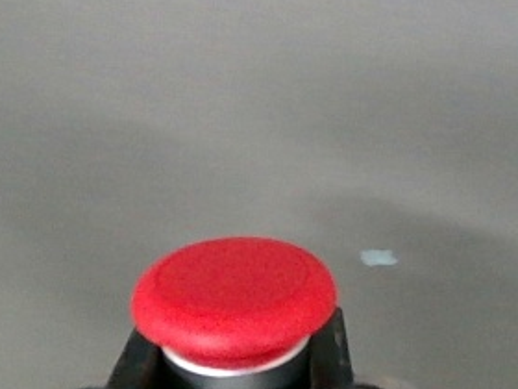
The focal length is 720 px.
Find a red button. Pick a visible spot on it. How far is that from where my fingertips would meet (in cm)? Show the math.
Where the fingertips would meet: at (243, 379), depth ~ 16.4 cm
Red button: at (232, 302), depth ~ 13.2 cm
Ahead = object depth - fingertip depth = 13.2 - 16.4 = -3.2 cm
Right of the fingertips ~ 0.0 cm
Down from the fingertips ~ -2.6 cm
Distance = sqrt(ahead**2 + right**2 + down**2) = sqrt((-3.2)**2 + 0.0**2 + (-2.6)**2) = 4.1 cm
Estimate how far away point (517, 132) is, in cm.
23.6
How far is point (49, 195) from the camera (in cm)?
26.7
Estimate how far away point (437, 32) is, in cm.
23.1
